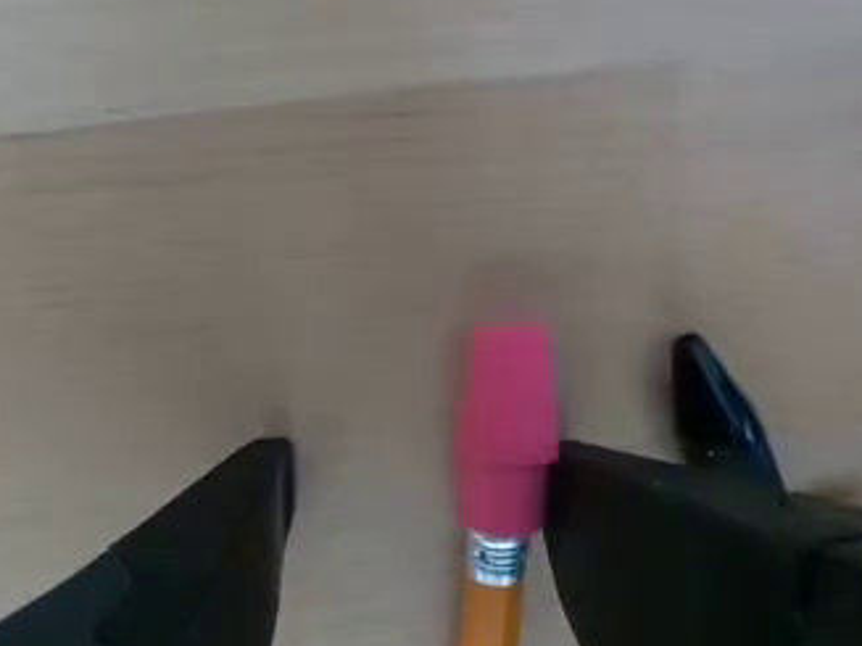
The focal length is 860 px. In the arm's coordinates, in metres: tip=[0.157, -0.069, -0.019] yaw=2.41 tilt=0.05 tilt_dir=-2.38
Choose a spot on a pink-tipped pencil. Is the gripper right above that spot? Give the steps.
Pink-tipped pencil: at (499, 565)
Spot straight below the gripper: (424, 470)
Gap right in the picture ≈ 0.009 m
Gap up in the picture ≈ -0.010 m
Picture right, in the arm's axes = (cos(yaw), sin(yaw)) = (cos(2.41), sin(2.41)) = (-0.744, 0.668)
Picture up, in the arm's axes = (-sin(yaw), cos(yaw)) = (-0.668, -0.744)
Move = gap right × picture right + gap up × picture up = 0.009 × (-0.744, 0.668) + (-0.010) × (-0.668, -0.744) = (0.000, 0.013) m
New position = tip + move = (0.157, -0.069) + (0.000, 0.013) = (0.157, -0.056) m
Length of the move = √(0.000² + 0.013²) = 0.013 m
Lined up (within 0.02 m)? 0.013 < 0.02, so yes
